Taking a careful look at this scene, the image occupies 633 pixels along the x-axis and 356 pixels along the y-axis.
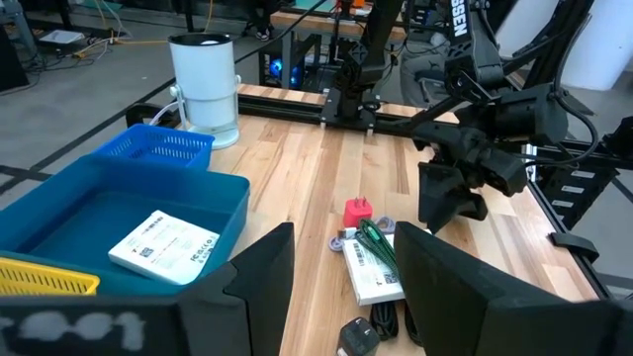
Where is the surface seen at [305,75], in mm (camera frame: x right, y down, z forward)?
(-111, -877, 2662)

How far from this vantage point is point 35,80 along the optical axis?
2792mm

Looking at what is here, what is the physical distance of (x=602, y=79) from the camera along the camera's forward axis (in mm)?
3714

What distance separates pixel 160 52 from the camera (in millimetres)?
3663

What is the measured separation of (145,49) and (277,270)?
4431mm

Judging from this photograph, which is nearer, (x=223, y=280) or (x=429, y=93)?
(x=223, y=280)

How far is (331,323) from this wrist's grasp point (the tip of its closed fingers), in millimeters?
281

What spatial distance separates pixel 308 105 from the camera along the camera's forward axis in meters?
0.782

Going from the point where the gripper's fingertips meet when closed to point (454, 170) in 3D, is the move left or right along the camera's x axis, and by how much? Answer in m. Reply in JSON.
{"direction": "right", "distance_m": 0.162}

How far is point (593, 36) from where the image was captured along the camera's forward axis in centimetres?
352.2

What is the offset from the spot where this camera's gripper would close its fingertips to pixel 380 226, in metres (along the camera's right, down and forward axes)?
(0.080, 0.048, 0.359)

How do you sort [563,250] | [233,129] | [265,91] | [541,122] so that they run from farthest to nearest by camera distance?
[265,91] → [233,129] → [563,250] → [541,122]

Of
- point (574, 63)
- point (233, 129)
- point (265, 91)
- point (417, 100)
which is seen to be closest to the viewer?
point (233, 129)

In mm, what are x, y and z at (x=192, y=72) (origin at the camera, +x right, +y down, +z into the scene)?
(-211, -182, 534)

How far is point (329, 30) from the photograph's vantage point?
69.25 inches

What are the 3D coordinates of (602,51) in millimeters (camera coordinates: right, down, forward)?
(3197, -1453, 3569)

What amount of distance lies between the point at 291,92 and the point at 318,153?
0.311 metres

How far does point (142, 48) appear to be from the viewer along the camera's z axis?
3.704 metres

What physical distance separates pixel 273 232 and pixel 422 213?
0.358 m

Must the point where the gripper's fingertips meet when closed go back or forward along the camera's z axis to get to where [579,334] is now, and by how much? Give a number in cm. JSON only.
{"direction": "back", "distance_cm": 6.8}

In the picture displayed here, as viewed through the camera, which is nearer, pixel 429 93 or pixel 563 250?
pixel 563 250

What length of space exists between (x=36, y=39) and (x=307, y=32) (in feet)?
10.685

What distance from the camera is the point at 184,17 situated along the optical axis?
198.36 inches

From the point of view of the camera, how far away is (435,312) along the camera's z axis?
78 mm

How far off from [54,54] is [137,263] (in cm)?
412.4

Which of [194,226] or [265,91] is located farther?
[265,91]

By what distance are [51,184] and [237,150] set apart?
0.966 ft
